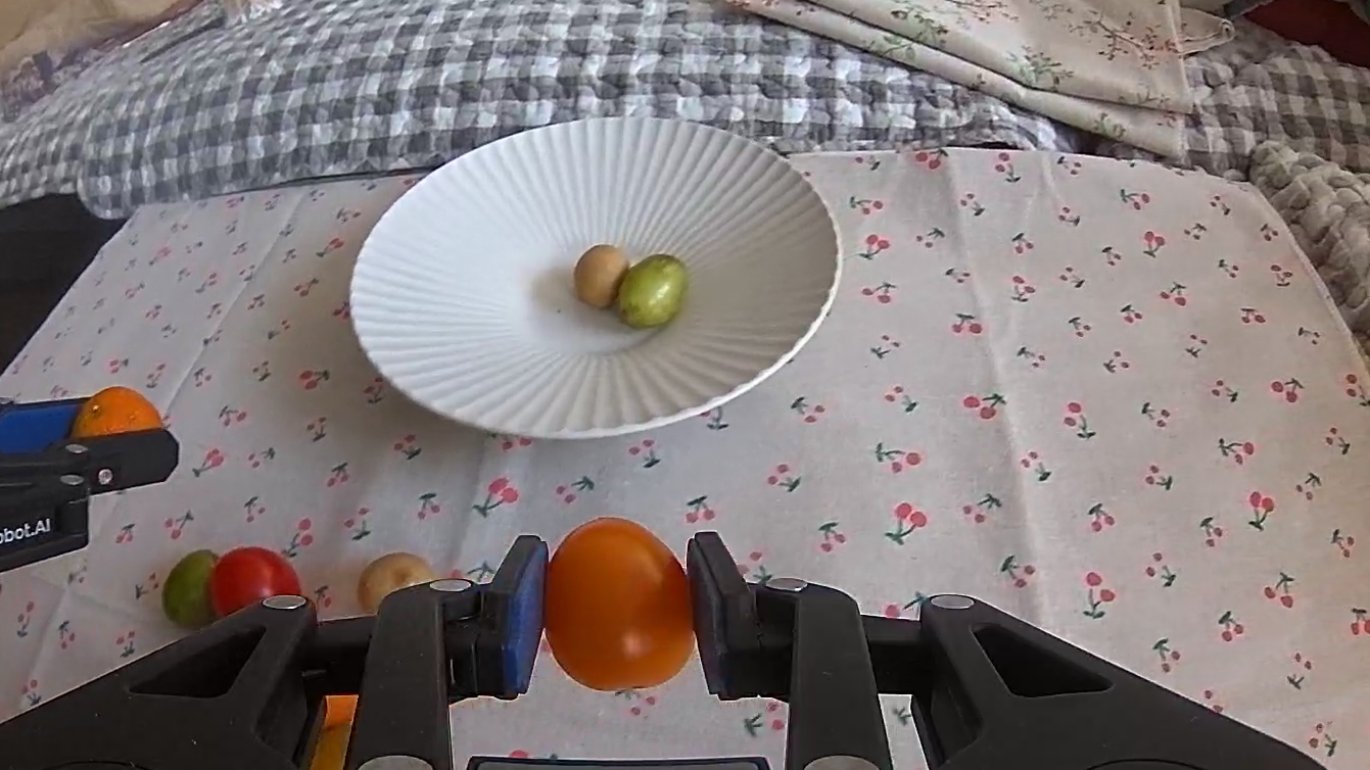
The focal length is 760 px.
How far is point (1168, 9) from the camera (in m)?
0.38
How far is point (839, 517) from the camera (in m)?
0.27
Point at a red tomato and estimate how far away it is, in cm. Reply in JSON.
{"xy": [247, 578], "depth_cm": 24.9}
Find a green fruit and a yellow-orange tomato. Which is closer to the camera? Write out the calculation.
Green fruit: at (656, 287), depth ≈ 32.9 cm
Yellow-orange tomato: at (616, 591), depth ≈ 13.0 cm
Compare the depths: 13.0 < 32.9
Answer: yellow-orange tomato
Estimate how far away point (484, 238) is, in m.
0.38
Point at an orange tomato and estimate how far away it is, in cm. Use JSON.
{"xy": [110, 412], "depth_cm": 22.4}
